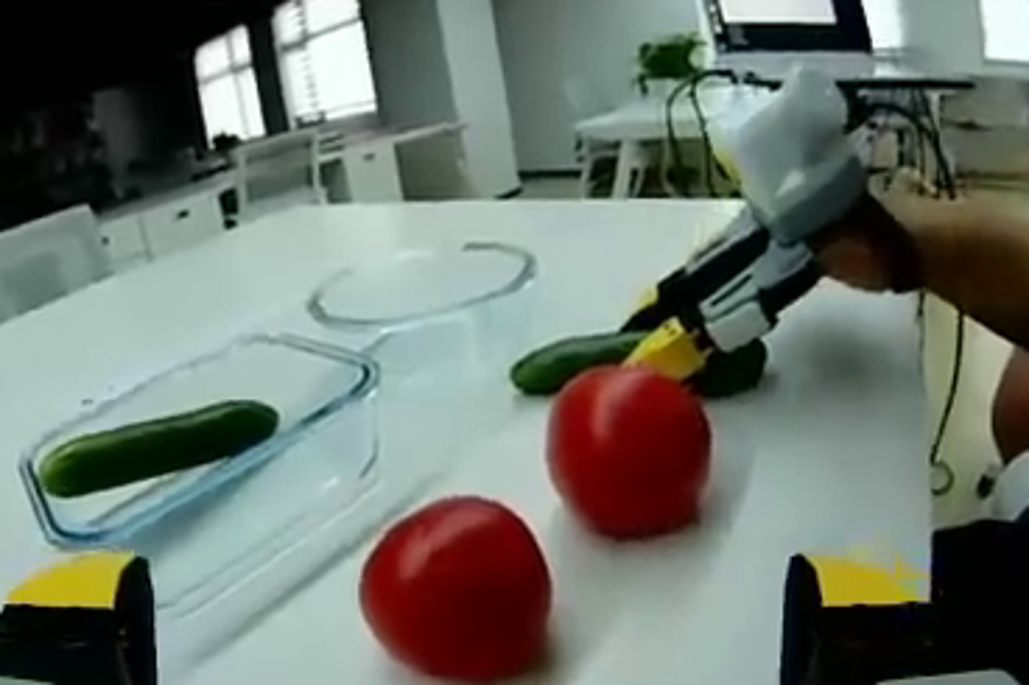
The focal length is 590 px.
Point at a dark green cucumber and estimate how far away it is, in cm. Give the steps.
Pixel: (543, 370)
Edges: (514, 385), (629, 333)
Size in pixels = sqrt((629 - 514)**2 + (385 - 333)**2) = 126 px
Real size ~ 7.8 cm
Distance from the camera = focal length * real size / size in pixels = 590 * 7.8 / 126 = 36.5 cm
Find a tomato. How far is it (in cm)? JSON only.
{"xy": [457, 585], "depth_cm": 16.4}
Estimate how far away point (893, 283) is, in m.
0.276
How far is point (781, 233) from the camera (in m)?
0.275
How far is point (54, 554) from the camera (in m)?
0.254
